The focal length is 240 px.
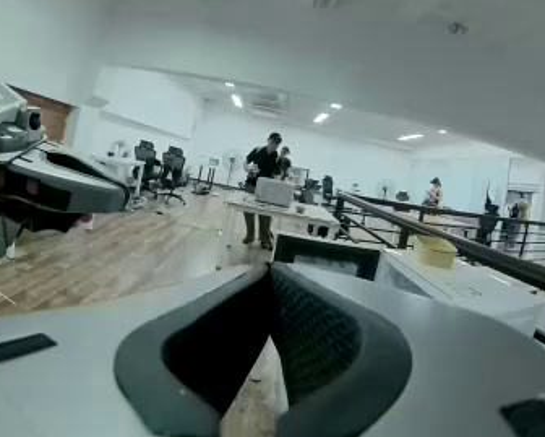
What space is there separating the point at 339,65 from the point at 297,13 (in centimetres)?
92.4

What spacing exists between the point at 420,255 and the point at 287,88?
9.051 ft

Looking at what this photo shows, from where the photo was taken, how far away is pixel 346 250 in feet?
2.726

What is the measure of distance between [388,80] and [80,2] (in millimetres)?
4340

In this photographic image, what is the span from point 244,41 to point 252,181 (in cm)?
195.7

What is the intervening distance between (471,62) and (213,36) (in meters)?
3.723

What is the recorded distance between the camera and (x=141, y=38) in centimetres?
261.9

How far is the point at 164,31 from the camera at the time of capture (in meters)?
2.585

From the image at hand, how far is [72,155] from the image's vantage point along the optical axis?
21.0cm

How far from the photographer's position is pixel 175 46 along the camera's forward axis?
265.6 centimetres

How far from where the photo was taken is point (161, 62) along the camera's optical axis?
8.987 ft

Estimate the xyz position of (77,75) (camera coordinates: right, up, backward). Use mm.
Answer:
(-2790, 1793, -2477)

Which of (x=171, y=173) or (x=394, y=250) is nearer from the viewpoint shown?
(x=394, y=250)

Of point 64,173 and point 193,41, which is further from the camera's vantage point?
point 193,41

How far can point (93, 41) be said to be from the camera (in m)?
2.422

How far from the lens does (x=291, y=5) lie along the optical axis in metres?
2.413

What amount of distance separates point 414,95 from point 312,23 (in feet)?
5.616

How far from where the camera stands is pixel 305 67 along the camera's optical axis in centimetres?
270.3

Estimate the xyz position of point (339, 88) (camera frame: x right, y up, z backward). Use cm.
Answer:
(89.0, 163.7, -278.1)

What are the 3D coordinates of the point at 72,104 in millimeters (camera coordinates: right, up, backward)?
(-2885, 1413, -2642)

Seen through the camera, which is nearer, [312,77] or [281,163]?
[312,77]

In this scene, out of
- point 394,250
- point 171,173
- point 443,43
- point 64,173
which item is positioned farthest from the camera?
point 171,173

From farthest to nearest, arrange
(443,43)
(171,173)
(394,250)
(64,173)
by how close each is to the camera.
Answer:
(171,173) → (443,43) → (394,250) → (64,173)
